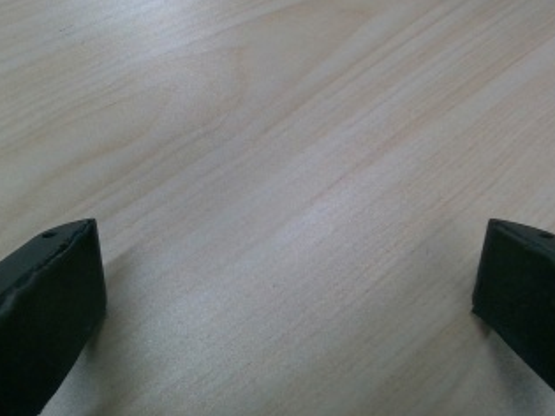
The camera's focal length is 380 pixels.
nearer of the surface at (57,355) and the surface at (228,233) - the surface at (57,355)
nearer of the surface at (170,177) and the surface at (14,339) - the surface at (14,339)
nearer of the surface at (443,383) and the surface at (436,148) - the surface at (443,383)
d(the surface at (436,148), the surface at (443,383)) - 6.9 centimetres
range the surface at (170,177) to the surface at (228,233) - 2.6 centimetres
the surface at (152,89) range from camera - 13.0 centimetres
